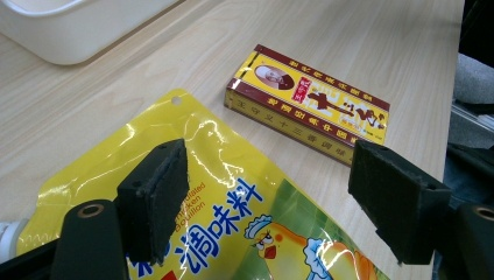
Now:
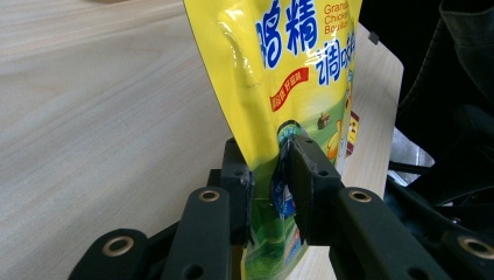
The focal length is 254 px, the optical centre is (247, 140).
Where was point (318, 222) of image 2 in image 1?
on the gripper
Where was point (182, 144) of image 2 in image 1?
hidden
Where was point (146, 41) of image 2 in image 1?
[126, 92]
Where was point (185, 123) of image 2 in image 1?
hidden
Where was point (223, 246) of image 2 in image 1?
on the gripper
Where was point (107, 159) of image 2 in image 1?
hidden
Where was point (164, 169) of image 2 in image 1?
hidden
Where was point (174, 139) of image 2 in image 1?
hidden
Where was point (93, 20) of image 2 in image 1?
[73, 89]
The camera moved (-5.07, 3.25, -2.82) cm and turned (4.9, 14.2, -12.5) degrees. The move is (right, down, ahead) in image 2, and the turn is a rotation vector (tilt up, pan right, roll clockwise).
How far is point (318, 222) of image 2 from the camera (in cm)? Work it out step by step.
Same point in image 1: it moves with the camera, so can't triangulate
Estimated depth ≈ 7.6 cm
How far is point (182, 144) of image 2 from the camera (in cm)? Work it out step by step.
Same point in image 1: hidden, so can't triangulate
Estimated depth ≈ 16.9 cm
